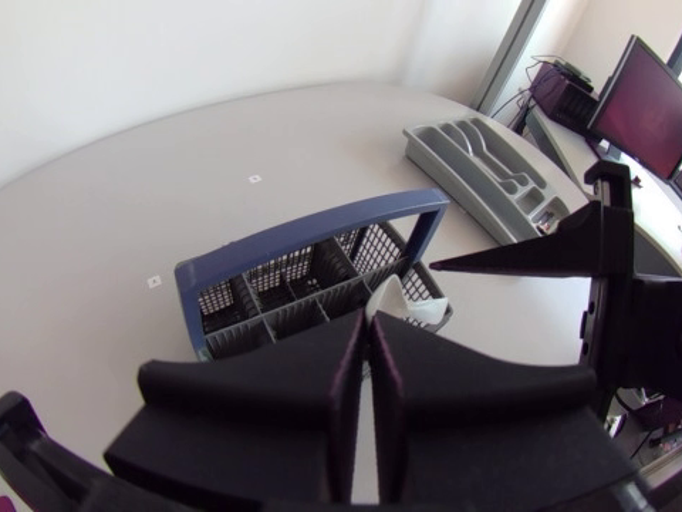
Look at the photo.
Q1. So which is further, the spot at pixel (x=370, y=202) or the spot at pixel (x=320, y=123)?
A1. the spot at pixel (x=320, y=123)

Q2. When you look at this photo, can you tell me which of the two, the spot at pixel (x=223, y=23) or the spot at pixel (x=624, y=181), is positioned farther away from the camera that took it?
A2. the spot at pixel (x=223, y=23)

Q3. Give the depth of the spot at pixel (x=124, y=80) relative to the camera.
A3. approximately 444 mm

Q4. is the spot at pixel (x=185, y=209) closer than 600 mm to the camera
True or false?
A4. true

